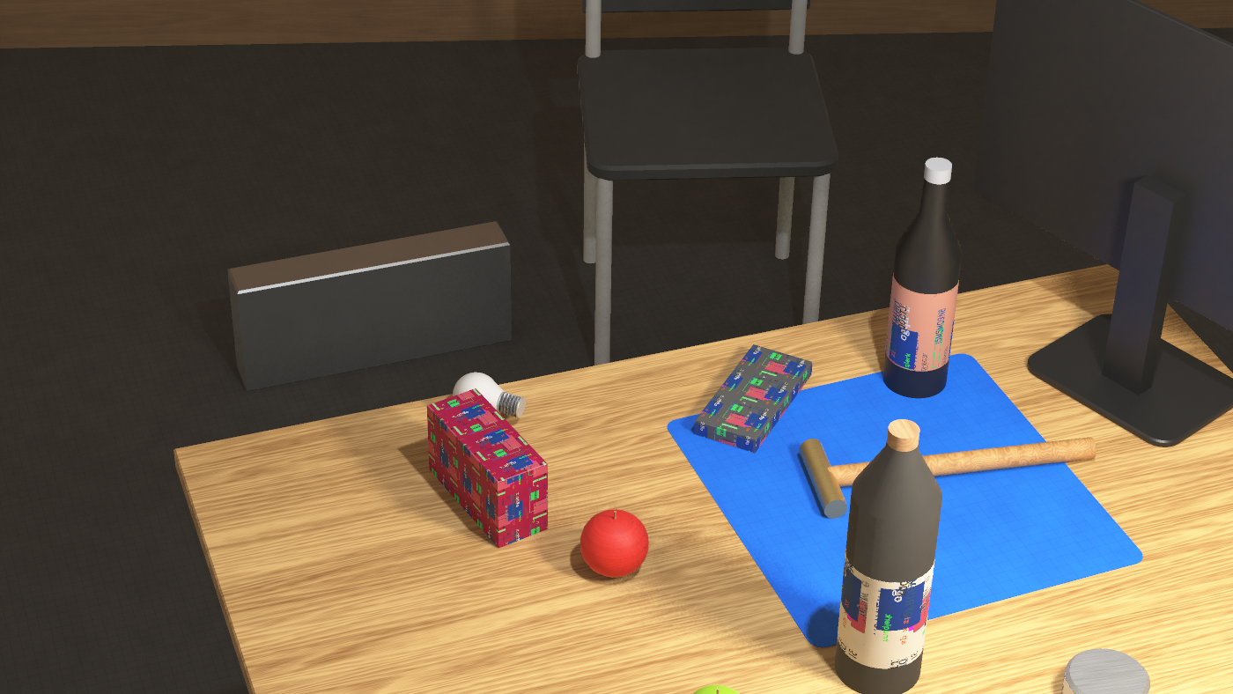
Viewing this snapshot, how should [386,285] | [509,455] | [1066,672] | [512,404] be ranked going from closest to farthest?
[1066,672] → [509,455] → [512,404] → [386,285]

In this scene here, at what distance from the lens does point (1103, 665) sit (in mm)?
2398

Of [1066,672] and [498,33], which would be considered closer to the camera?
[1066,672]

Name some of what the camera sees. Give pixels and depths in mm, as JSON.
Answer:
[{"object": "box", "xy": [488, 468], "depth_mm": 2544}, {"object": "hammer", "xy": [939, 464], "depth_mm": 2675}]

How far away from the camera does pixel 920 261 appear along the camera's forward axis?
2700 millimetres

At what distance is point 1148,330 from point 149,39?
3.148 metres

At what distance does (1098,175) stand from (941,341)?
0.264 metres

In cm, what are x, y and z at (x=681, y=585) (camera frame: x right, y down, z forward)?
(6.9, 25.4, 253.7)

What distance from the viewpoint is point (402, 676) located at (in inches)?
95.20

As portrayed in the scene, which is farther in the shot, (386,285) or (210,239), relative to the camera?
(210,239)

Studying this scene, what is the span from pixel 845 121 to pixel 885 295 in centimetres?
65.5

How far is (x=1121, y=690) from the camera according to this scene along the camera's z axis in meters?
2.370

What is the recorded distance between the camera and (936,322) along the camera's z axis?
108.14 inches

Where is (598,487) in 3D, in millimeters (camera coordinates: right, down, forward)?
(-20, 158, 2667)

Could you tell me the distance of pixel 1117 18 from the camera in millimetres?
2640

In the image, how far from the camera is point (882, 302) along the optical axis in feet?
15.024

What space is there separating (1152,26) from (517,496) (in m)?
0.864

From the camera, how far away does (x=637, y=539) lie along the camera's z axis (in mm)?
2512
